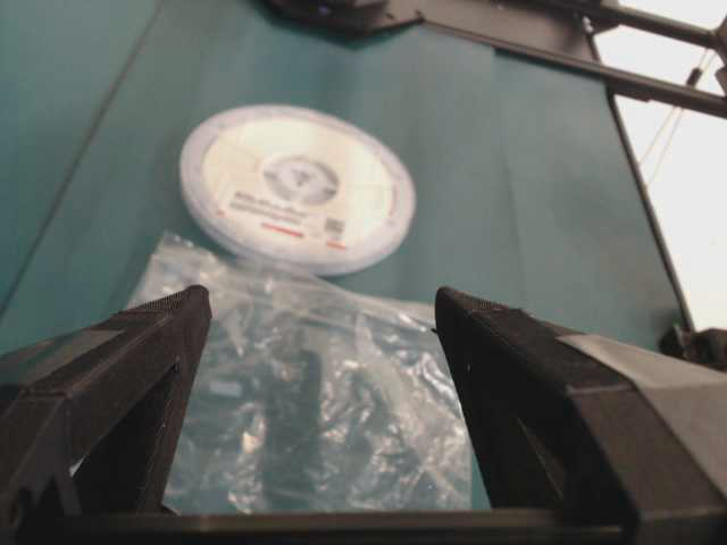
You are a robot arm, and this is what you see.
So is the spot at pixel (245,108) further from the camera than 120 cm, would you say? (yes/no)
No.
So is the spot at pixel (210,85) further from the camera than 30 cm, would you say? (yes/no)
Yes.
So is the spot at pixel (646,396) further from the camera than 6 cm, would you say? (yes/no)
Yes.
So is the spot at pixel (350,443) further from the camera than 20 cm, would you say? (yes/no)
Yes.
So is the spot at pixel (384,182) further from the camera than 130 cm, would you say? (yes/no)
No.
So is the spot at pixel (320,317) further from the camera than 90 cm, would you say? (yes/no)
No.
